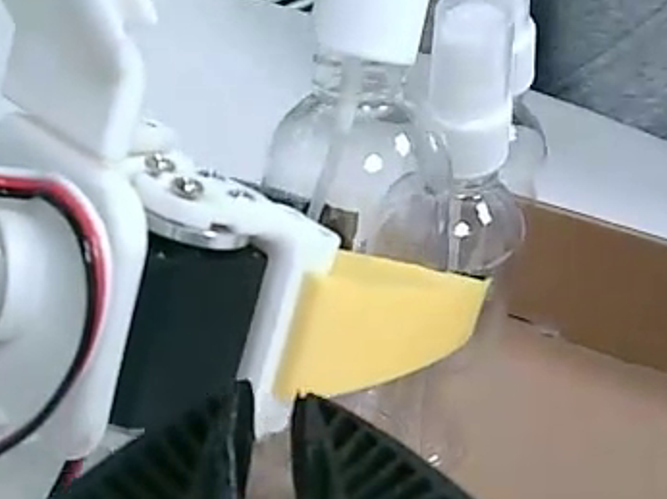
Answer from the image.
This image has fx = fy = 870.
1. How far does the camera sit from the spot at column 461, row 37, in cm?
18.9 centimetres
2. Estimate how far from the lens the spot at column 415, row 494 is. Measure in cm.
10.4 centimetres
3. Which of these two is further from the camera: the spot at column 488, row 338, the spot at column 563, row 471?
the spot at column 488, row 338
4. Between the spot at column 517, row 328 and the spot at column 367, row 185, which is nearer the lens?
the spot at column 367, row 185
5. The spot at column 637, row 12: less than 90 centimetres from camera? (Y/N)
Y
